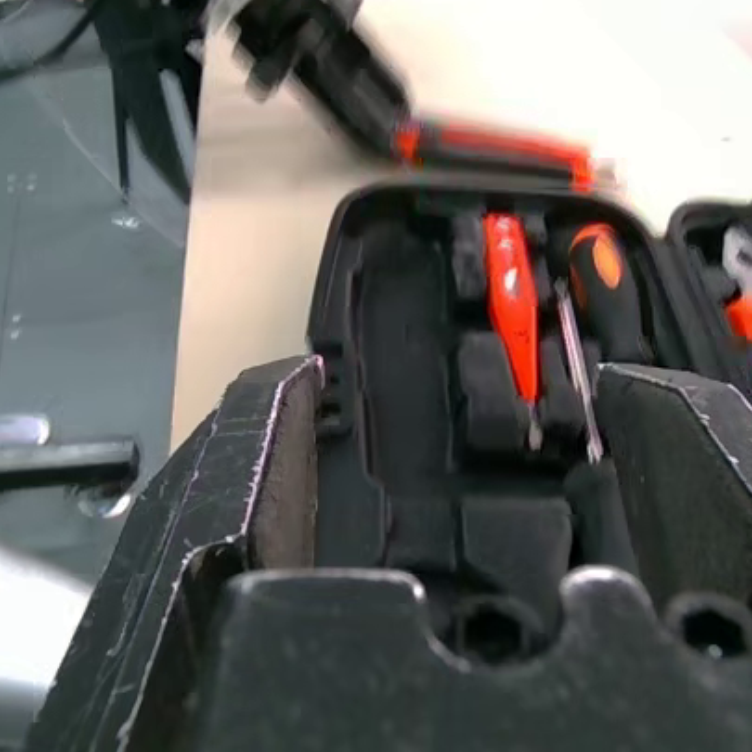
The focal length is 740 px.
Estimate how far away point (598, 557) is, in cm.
21.5
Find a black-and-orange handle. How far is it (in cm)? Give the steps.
Position in the image: (442, 143)
Opposite edges: (394, 137), (592, 167)
Span in the image = √((592 − 394)² + (167 − 137)²) = 200 px
Actual span ≈ 9.9 cm
Depth = focal length × actual span ÷ span in the image = 740 × 9.9 ÷ 200 = 36.6 cm
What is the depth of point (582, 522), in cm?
22.4
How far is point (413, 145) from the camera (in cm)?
36.0
